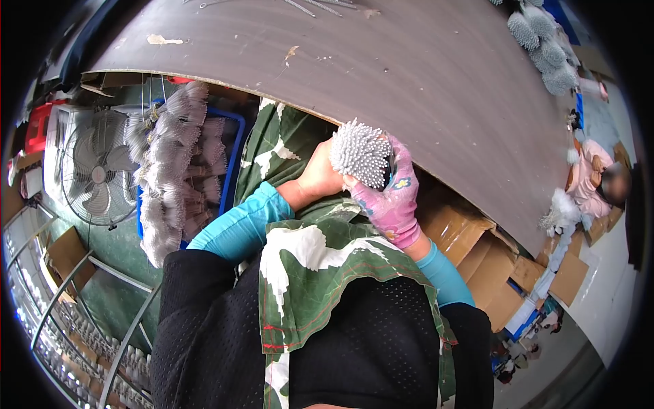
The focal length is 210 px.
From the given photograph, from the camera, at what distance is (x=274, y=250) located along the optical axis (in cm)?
19.8

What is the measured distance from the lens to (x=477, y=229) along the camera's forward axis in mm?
395

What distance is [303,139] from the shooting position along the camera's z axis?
35.0 centimetres

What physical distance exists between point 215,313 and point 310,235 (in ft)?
0.421

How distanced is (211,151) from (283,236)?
543 mm

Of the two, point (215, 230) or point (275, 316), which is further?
point (215, 230)

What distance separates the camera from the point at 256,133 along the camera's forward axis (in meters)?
0.348

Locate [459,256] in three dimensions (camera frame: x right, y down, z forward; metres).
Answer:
(0.323, 0.095, 0.412)

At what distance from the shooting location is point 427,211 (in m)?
0.588

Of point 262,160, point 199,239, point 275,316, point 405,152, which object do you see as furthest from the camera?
point 262,160

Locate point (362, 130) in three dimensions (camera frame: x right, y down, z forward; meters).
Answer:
(0.047, -0.105, 0.238)

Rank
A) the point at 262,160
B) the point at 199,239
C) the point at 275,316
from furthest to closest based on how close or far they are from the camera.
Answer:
the point at 262,160, the point at 199,239, the point at 275,316

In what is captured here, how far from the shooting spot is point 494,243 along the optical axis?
0.583 metres

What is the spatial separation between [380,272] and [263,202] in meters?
0.197

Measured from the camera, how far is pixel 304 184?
305 mm

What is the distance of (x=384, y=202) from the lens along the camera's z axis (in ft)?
0.822

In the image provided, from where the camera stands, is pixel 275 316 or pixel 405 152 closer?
pixel 275 316

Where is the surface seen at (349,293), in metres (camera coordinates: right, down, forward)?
(0.027, 0.078, 0.203)

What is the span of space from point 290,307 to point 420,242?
0.654 feet

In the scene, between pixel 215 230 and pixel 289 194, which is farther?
pixel 289 194

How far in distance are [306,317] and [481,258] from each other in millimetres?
788

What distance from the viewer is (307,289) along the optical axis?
192 mm

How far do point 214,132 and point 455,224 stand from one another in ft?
2.495
